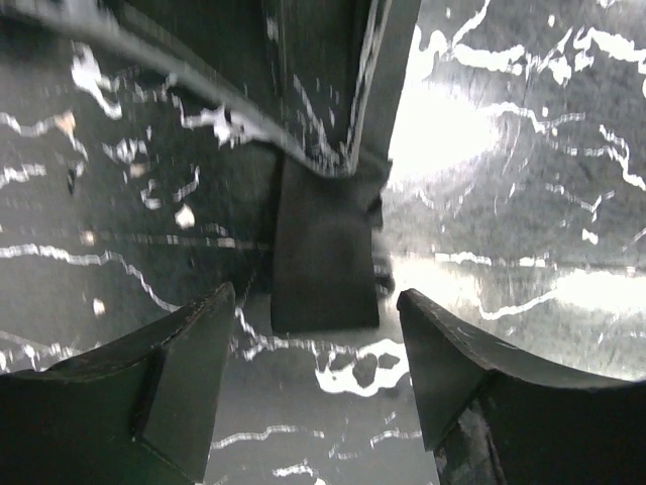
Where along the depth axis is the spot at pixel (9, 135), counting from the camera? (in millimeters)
131 mm
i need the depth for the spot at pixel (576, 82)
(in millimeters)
150 mm
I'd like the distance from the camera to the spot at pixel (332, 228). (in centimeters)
14.4 cm
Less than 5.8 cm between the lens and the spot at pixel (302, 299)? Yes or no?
no
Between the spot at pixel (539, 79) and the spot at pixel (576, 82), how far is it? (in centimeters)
1.6 cm
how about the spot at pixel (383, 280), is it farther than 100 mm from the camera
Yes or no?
yes
